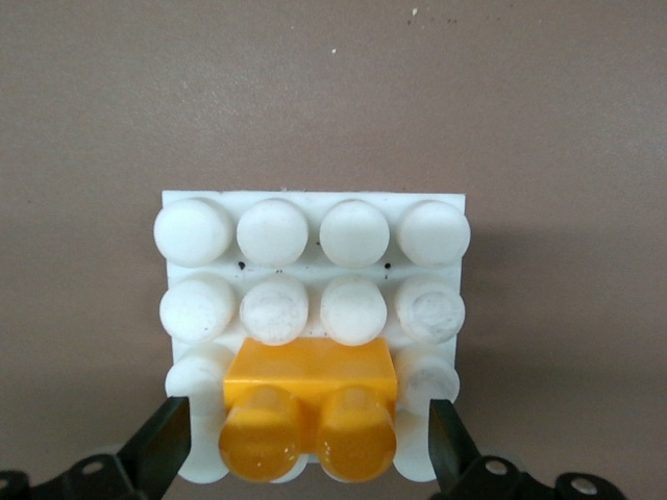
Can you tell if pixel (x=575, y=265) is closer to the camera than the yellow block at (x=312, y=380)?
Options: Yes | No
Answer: No
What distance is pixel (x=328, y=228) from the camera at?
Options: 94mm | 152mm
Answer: 152mm
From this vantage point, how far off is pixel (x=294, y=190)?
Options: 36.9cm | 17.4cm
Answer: 17.4cm
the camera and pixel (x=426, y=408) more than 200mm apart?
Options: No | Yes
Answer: No
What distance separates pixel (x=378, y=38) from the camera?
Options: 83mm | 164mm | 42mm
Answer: 164mm
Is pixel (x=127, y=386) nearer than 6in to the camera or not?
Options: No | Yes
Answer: No
